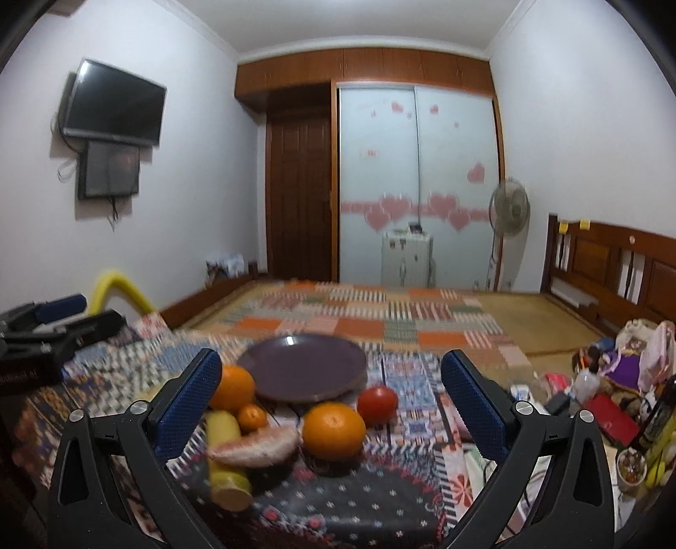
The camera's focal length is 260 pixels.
From where the picture was taken, the spot at (256, 65) is about 76.8 inches away.
From where the picture was taken, the spot at (137, 284) is about 50.1 inches away.
From where the picture was taken, the spot at (301, 381) is about 13.6 inches away.
